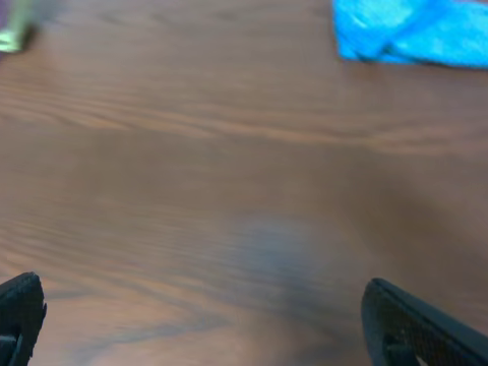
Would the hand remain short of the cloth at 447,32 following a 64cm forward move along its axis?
No.

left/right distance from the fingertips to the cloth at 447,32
26.3cm right.

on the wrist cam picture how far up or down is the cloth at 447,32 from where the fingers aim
7.2cm up.

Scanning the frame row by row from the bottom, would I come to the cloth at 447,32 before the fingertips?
No.

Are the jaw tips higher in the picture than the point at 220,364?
Yes.

